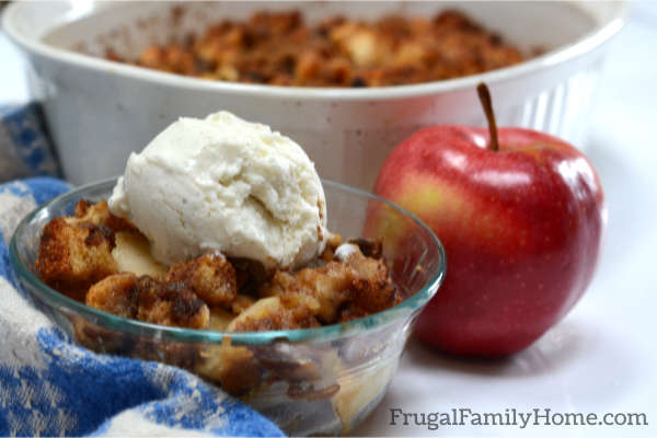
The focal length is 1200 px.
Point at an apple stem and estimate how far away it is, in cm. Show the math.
Position in the image: (488, 115)
Opposite edges: (482, 82), (496, 151)
Size in pixels = √((496 − 482)² + (151 − 82)²) = 70 px
Real size ≈ 2.5 cm
Distance = focal length × real size / size in pixels = 1200 × 2.5 / 70 = 42.9 cm
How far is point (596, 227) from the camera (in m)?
0.41
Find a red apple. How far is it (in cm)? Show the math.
Position in the image: (499, 229)
Opposite edges: (477, 89), (523, 347)
Size in pixels = √((523 − 477)² + (347 − 89)²) = 262 px
Real size ≈ 8.8 cm
Distance = focal length × real size / size in pixels = 1200 × 8.8 / 262 = 40.3 cm
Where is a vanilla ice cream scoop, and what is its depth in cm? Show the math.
Position in the image: (223, 193)
Opposite edges: (120, 177), (324, 210)
Size in pixels = √((324 − 120)² + (210 − 177)²) = 207 px
Real size ≈ 6.1 cm
Distance = focal length × real size / size in pixels = 1200 × 6.1 / 207 = 35.4 cm
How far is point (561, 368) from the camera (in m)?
0.41
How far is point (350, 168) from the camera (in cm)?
46.2
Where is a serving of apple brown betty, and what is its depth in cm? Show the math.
Position in the image: (207, 278)
Opposite edges: (36, 262), (401, 301)
Size in pixels = √((401 − 36)² + (301 − 262)²) = 367 px
Real size ≈ 10.5 cm
Distance = focal length × real size / size in pixels = 1200 × 10.5 / 367 = 34.3 cm
